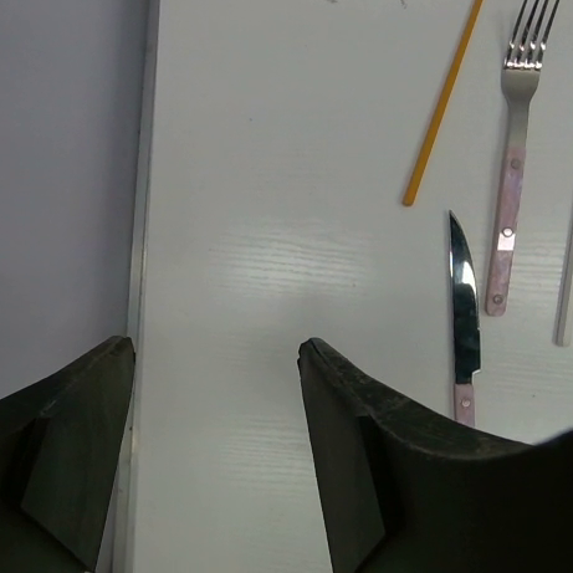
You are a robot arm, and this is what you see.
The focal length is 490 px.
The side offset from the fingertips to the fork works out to 207 mm right.
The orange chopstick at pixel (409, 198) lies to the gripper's right.
